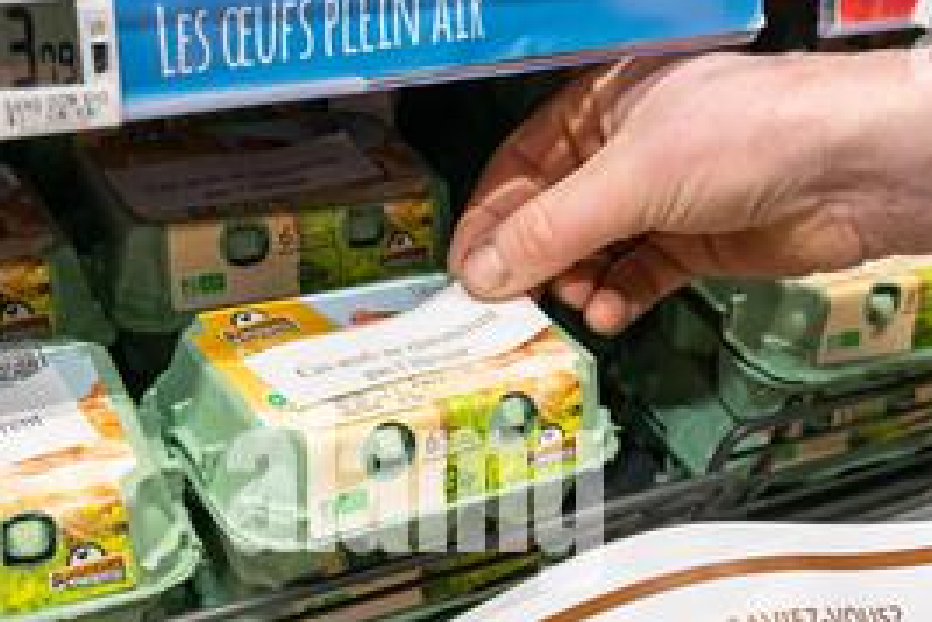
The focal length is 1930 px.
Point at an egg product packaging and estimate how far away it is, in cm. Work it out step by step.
Position in the image: (253, 211)
Edges: (89, 225), (445, 193)
Apparent size = sqrt((445 - 89)^2 + (225 - 193)^2) = 357 px
True size ≈ 12.6 cm
Distance = focal length * true size / apparent size = 1930 * 12.6 / 357 = 68.1 cm
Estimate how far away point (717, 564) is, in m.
0.606
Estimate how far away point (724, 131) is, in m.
0.629
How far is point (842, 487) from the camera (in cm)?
75.0
